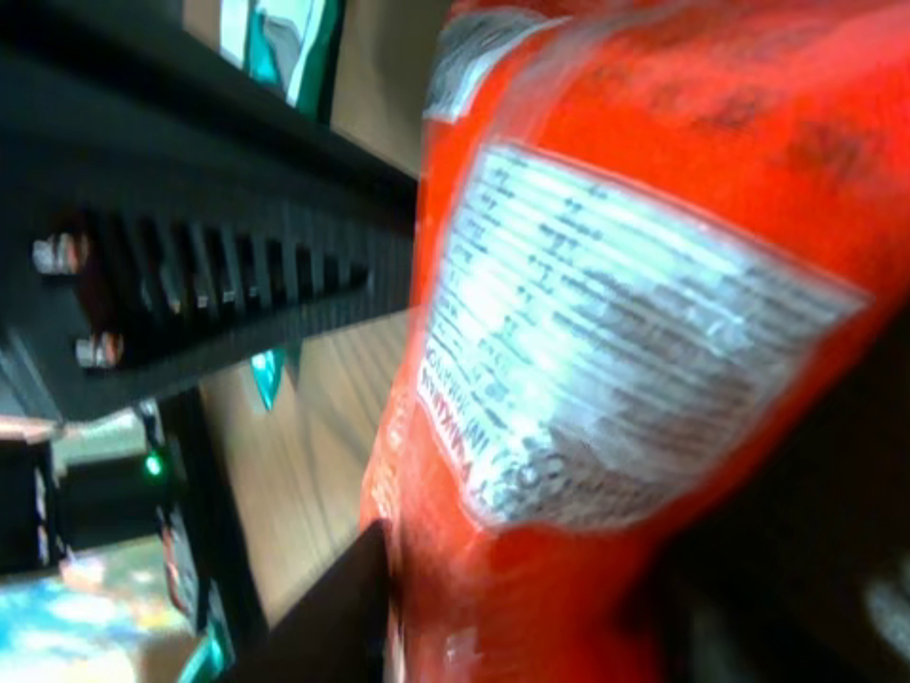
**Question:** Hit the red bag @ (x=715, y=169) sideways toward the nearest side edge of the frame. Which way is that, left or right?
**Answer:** right

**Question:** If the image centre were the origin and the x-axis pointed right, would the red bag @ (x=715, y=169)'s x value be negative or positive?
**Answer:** positive

